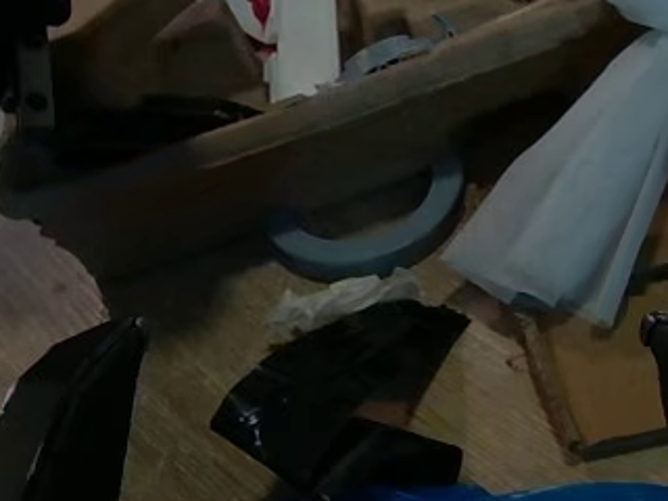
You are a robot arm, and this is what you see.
| d(point (366, 247), point (174, 55)) (inches) | 5 |
| point (472, 97) depth value (inches) | 10 |
| further back: point (174, 55) or point (458, 53) | point (174, 55) |
| real distance point (666, 274) to point (458, 53) (inches) | 3 |
| farther from viewpoint point (366, 247) vs point (602, 343) | point (366, 247) |
| camera depth of point (410, 293) (inches) | 9 |
| sensor-to-point (666, 274) distance (inches) | 8 |
